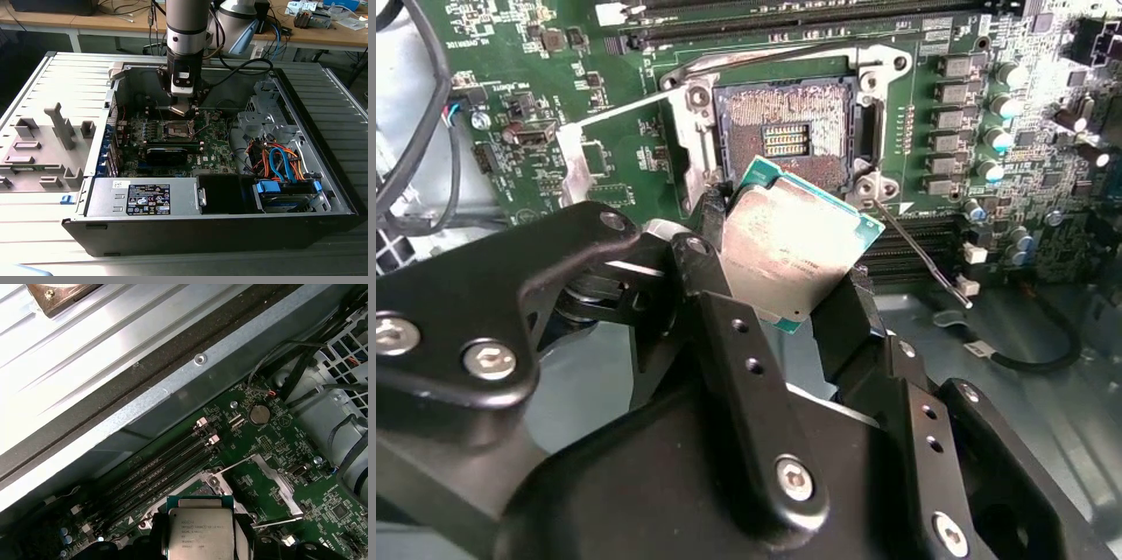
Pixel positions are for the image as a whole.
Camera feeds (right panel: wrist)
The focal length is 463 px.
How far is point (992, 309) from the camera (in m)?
0.24
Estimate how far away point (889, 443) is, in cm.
8.8
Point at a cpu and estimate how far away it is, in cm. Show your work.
Location: (796, 251)
Edges: (725, 217), (837, 279)
Span in pixels = sqrt((837 - 725)^2 + (279 - 217)^2) = 128 px
True span: about 4.0 cm
Depth = focal length * true span / span in pixels = 463 * 4.0 / 128 = 14.5 cm
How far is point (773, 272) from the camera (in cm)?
14.5
